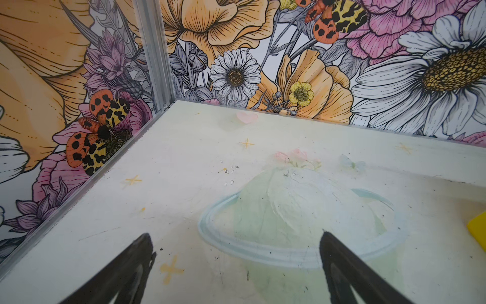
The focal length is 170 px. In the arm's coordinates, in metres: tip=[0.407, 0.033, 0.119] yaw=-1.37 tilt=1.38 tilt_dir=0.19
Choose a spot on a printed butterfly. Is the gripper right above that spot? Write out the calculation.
Printed butterfly: pixel (86, 145)
Where the gripper would land: (229, 301)
Offset right in the image ≈ -0.247 m
Offset up in the image ≈ 0.191 m
Image right, in the arm's axes = (cos(yaw), sin(yaw)) = (cos(-1.37), sin(-1.37)) = (0.199, -0.980)
Image up, in the arm's axes = (-sin(yaw), cos(yaw)) = (0.980, 0.199)
Move = offset right × image right + offset up × image up = -0.247 × (0.199, -0.980) + 0.191 × (0.980, 0.199) = (0.138, 0.280) m
New position = tip + move = (0.407, 0.033) + (0.138, 0.280) = (0.545, 0.313) m
Length of the move = √(0.138² + 0.280²) = 0.312 m
Lined up (within 0.02 m)? 0.312 ≥ 0.02, so no
